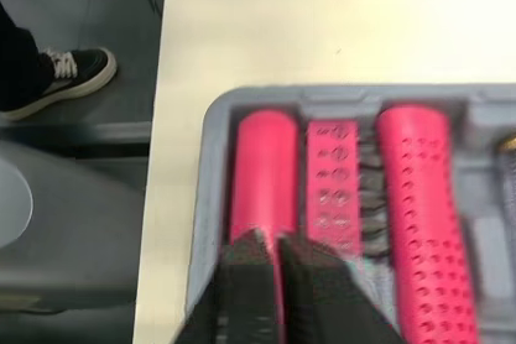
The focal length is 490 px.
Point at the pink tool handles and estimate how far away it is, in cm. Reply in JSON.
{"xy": [266, 175], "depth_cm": 14.9}
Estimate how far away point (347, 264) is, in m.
0.080
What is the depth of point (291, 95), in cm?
16.1
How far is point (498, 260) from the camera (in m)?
0.142
